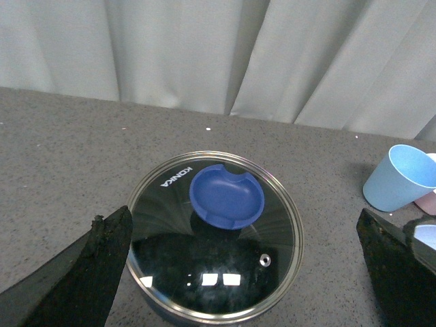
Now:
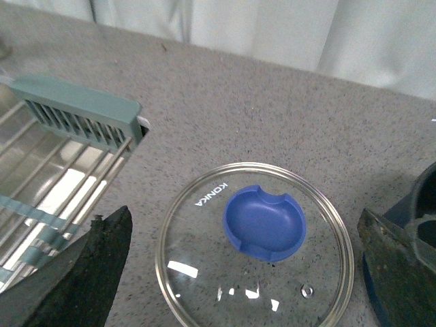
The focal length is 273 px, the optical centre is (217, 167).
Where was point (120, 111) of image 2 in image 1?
out of view
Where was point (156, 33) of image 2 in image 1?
out of view
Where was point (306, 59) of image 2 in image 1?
[105, 92]
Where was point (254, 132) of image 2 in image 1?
[53, 165]
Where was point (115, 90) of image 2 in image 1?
out of view
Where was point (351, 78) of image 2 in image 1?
[147, 103]
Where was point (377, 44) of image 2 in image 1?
[154, 77]
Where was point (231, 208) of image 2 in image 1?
moved
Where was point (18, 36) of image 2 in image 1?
out of view
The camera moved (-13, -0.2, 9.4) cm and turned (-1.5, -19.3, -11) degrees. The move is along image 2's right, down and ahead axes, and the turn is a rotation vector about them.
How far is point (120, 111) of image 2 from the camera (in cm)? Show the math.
Match in image 1: out of view, so can't triangulate
Depth ≈ 34.4 cm
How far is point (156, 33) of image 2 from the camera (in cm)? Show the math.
Match in image 1: out of view, so can't triangulate
Depth ≈ 45.6 cm
